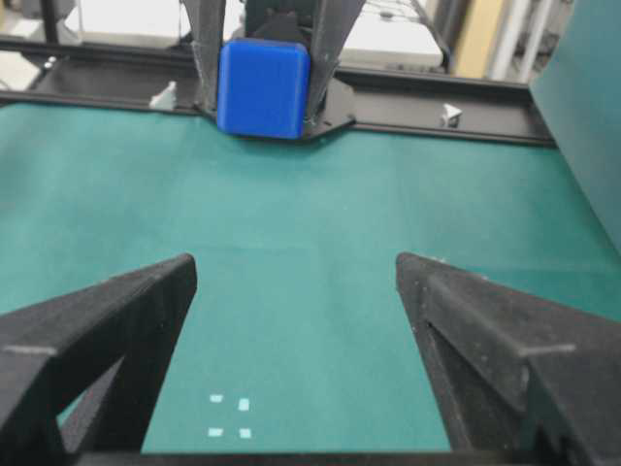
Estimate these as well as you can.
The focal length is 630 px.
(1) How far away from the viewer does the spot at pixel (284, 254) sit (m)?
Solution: 0.580
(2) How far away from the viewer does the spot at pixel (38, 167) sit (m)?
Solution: 0.623
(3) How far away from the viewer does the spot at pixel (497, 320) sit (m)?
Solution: 0.106
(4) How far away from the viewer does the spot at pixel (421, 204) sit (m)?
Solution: 0.668
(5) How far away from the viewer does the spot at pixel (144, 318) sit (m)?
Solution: 0.123
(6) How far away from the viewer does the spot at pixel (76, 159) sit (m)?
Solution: 0.644
